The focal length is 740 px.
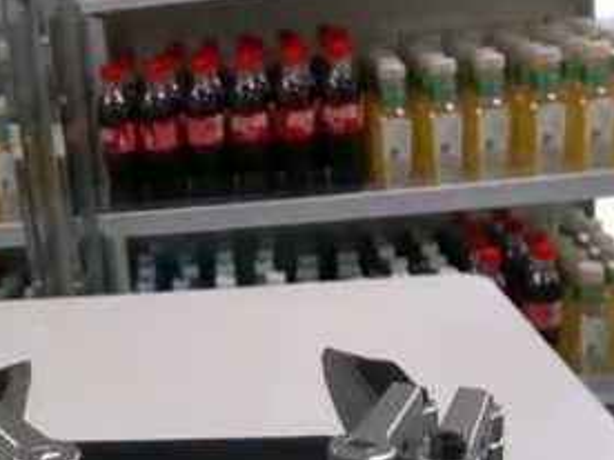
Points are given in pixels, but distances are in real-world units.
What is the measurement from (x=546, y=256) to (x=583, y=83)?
0.897 ft

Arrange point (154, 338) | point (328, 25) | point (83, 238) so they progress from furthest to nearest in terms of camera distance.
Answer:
point (328, 25)
point (83, 238)
point (154, 338)

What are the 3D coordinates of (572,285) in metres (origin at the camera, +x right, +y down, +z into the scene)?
(0.409, 0.087, 1.266)

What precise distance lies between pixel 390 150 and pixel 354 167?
62 millimetres

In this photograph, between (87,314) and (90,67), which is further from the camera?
(90,67)

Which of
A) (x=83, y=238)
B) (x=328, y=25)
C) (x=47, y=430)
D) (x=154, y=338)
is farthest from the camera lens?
(x=328, y=25)

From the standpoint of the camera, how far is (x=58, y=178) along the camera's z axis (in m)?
1.046

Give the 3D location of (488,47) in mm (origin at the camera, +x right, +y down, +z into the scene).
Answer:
(292, -303, 1295)

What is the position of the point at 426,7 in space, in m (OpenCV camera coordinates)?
(0.214, -0.416, 1.436)

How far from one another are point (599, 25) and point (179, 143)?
718 millimetres

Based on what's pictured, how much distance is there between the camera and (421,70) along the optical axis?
1.166 m

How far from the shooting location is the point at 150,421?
477 millimetres

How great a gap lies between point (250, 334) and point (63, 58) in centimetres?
69.3

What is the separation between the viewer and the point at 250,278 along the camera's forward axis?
1.274 meters

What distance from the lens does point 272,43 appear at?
55.55 inches

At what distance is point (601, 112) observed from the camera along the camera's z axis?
117.5 cm

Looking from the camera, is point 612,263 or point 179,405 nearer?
point 179,405

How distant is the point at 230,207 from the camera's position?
3.787ft

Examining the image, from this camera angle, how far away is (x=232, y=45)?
1401mm

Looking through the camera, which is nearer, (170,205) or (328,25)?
(170,205)

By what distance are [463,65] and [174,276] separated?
1.937 ft

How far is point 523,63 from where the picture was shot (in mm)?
1169

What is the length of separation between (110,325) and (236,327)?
0.358 feet
